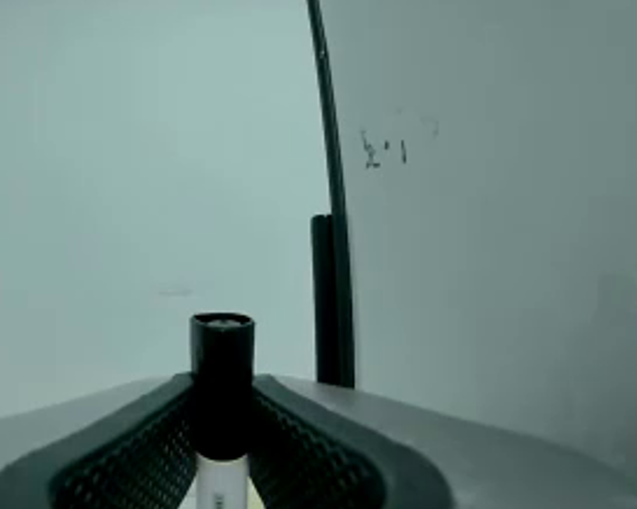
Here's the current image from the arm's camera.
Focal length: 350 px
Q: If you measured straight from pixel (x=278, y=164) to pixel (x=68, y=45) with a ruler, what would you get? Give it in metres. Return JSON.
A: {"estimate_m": 1.077}
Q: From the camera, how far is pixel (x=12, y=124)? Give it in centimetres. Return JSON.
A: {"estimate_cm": 99.0}
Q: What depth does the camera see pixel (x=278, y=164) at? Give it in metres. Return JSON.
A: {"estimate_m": 1.410}
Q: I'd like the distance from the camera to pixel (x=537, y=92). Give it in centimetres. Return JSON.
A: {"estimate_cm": 9.5}
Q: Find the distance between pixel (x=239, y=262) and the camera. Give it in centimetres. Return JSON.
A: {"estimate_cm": 132.8}
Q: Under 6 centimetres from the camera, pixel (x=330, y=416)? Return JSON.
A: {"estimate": false}
